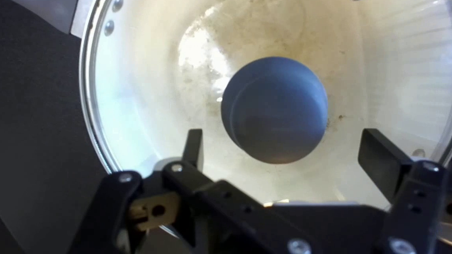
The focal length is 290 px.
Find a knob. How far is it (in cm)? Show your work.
Location: (274, 109)
Endpoints: (274, 56), (274, 163)
Apparent size = 163 - 56 = 107 px
Actual size: about 6.5 cm
Distance from the camera = focal length * actual size / apparent size = 290 * 6.5 / 107 = 17.6 cm
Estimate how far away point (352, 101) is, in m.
0.260
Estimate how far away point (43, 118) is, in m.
0.306
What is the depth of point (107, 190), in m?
0.100
